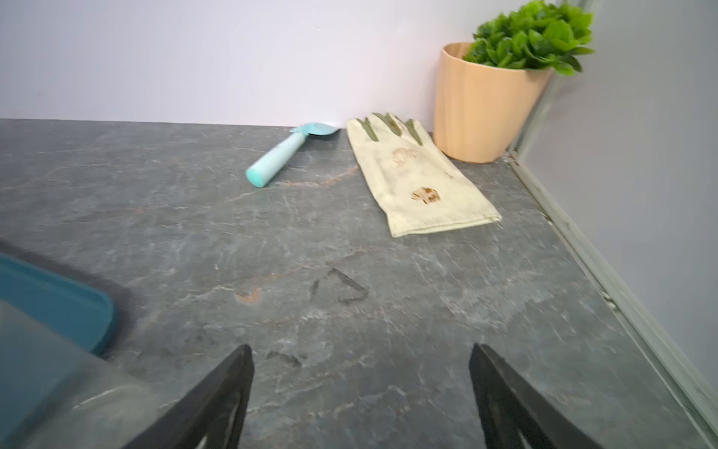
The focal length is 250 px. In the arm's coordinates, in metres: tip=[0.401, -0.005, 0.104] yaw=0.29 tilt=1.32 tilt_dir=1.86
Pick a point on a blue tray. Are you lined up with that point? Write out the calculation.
Blue tray: pixel (66, 304)
Where the gripper would land if lowered vertically: (361, 427)
Error right in the image: about -0.234 m
Error up in the image: about 0.067 m
Image right, in the arm's axes = (cos(yaw), sin(yaw)) = (cos(0.29), sin(0.29)) = (0.958, 0.286)
Image up, in the arm's axes = (-sin(yaw), cos(yaw)) = (-0.286, 0.958)
Move = error right * image right + error up * image up = -0.234 * (0.958, 0.286) + 0.067 * (-0.286, 0.958) = (-0.243, -0.003) m
New position = tip + move = (0.401, -0.005) + (-0.243, -0.003) = (0.158, -0.008) m
Length of the move = sqrt((-0.243)^2 + (-0.003)^2) = 0.243 m
Lined up (within 0.02 m)? 0.243 >= 0.02, so no
